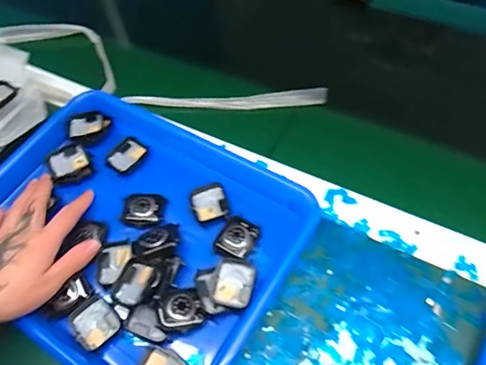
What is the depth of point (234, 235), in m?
0.42
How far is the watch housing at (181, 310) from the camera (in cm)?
38.8
